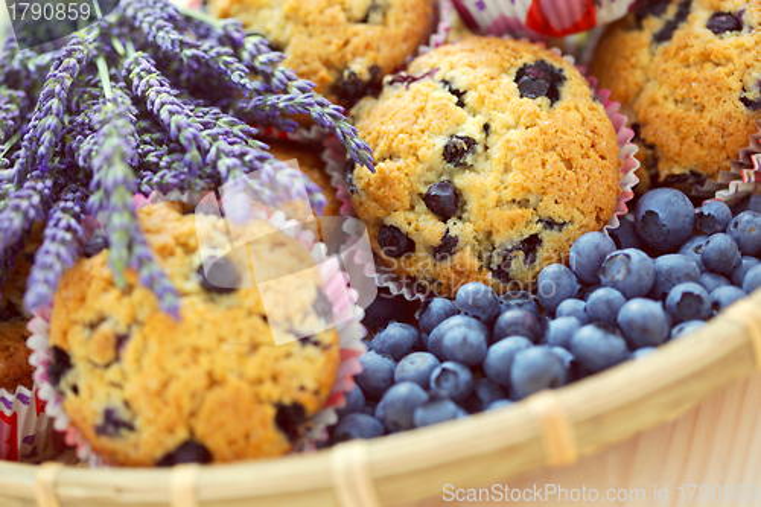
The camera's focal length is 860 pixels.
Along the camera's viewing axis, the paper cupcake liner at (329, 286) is 19 centimetres out.
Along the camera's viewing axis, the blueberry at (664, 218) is 22 centimetres out.
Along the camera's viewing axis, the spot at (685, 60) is 23 centimetres out.
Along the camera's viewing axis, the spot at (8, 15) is 23 centimetres out.
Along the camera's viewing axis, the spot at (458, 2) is 25 centimetres out.
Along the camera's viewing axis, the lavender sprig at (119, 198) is 17 centimetres out.
